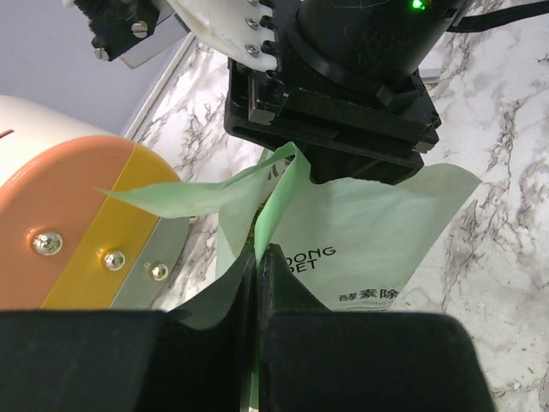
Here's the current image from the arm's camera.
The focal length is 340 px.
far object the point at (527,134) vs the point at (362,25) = The point at (527,134).
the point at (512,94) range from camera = 41.8 cm.
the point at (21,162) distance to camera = 25.3 cm.
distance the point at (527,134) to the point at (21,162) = 51.9 cm.
